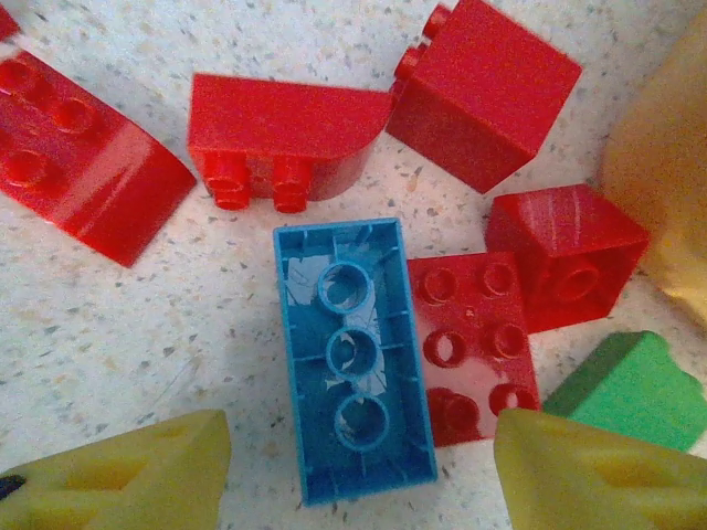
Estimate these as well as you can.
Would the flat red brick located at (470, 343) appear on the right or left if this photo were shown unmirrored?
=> right
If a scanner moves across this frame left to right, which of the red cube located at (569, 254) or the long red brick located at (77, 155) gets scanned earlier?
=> the long red brick
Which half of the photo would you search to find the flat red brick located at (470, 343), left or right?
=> right
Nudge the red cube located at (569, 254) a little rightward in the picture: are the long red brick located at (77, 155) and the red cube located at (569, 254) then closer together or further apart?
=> further apart
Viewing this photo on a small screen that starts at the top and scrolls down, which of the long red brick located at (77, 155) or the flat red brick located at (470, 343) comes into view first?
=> the long red brick
